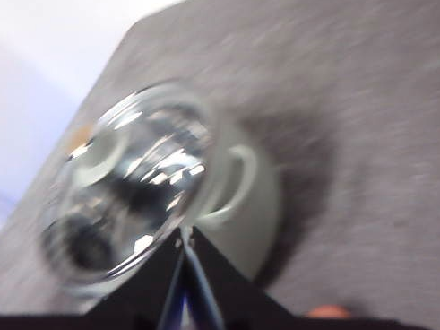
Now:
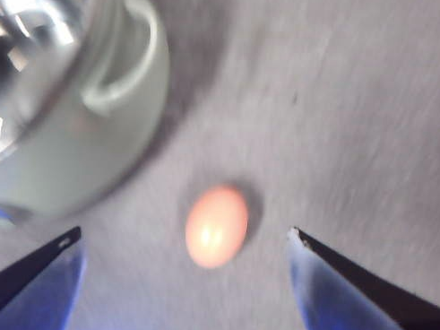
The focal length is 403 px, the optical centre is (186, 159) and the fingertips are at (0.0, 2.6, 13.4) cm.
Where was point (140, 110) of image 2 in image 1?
[250, 230]
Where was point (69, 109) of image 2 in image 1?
[190, 223]
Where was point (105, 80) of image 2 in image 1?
[217, 204]
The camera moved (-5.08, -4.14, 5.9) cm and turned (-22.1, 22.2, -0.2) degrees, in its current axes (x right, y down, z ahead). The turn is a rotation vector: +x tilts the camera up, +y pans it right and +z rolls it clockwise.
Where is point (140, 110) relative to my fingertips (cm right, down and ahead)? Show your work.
Same point in image 1: (250, 230)
Lens distortion: small
Without the rotation = (250, 230) rotated by (22.1, -22.2, 0.2) degrees = (89, 70)
Disparity in x = 89 - 140 = -51 px
Pixels from centre = 89 - 186 = -97 px
Depth = (focal length * move right - pixels from centre * move ahead) / disparity = (403 * (-5.08) - (-97) * 5.9) / (-51) = (-2047.24 - (-572.3)) / (-51) = -1474.94 / (-51) = 28.9 cm
Right of the camera = (x - centre x) * depth / focal length = (140 - 186) * 28.9 / 403 = -3.3 cm
Down from the camera = (y - centre y) * depth / focal length = (110 - 159) * 28.9 / 403 = -3.5 cm
From the fingertips = (right, down, depth) - fingertips = (-3.3, -3.5, 28.9) - (0.0, 2.6, 13.4) = (-3.3, -6.1, 15.5) cm
Between the fingers? no
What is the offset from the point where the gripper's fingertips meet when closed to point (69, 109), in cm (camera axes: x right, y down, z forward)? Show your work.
Same point in image 1: (190, 223)
Lens distortion: small
Without the rotation = (190, 223) rotated by (22.1, -22.2, 0.2) degrees = (23, 62)
Disparity in y = 62 - 109 = -47 px
Pixels from centre = 62 - 159 = -97 px
Depth = (focal length * move down - pixels from centre * move ahead) / disparity = (403 * (-4.14) - (-97) * 5.9) / (-47) = (-1668.42 - (-572.3)) / (-47) = -1096.12 / (-47) = 23.3 cm
Right of the camera = (x - centre x) * depth / focal length = (69 - 186) * 23.3 / 403 = -6.8 cm
Down from the camera = (y - centre y) * depth / focal length = (109 - 159) * 23.3 / 403 = -2.9 cm
From the fingertips = (right, down, depth) - fingertips = (-6.8, -2.9, 23.3) - (0.0, 2.6, 13.4) = (-6.8, -5.5, 9.9) cm
Between the fingers? no
